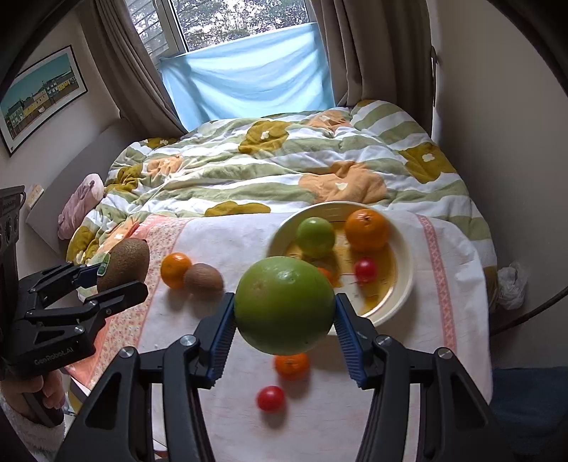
In this picture, how far from the camera is the red tomato at x=271, y=398?

Approx. 18.5cm

Can you tell me whether the green apple at x=284, y=302 or the brown kiwi at x=129, y=262 is closer to the camera?

The green apple

open gripper how much for the green apple at x=284, y=302?

Approx. 4.7cm

